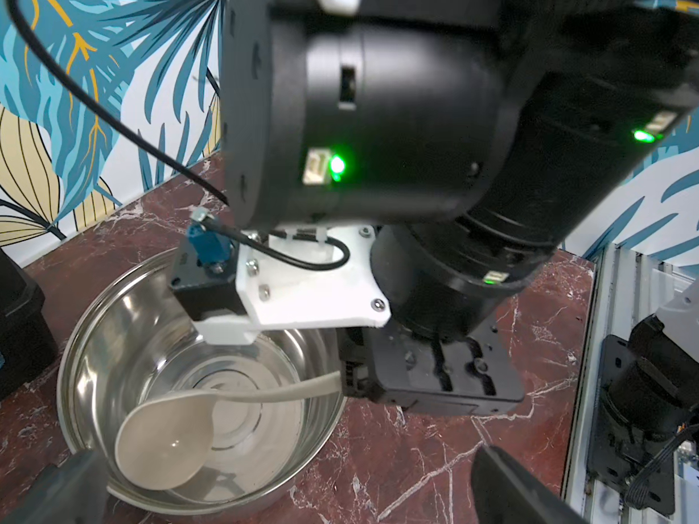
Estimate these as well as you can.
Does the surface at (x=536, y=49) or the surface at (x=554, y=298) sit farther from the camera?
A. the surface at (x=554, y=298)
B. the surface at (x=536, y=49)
A
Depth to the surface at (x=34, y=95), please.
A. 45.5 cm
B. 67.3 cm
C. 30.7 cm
A
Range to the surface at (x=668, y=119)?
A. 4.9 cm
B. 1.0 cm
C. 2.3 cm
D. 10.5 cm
D
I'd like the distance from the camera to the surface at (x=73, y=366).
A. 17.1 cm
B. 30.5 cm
B
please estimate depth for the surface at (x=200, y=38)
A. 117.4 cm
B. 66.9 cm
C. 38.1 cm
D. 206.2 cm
B
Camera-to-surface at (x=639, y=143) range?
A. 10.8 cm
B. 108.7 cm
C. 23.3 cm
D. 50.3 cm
A
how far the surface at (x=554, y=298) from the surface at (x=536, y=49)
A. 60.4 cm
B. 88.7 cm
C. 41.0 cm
A
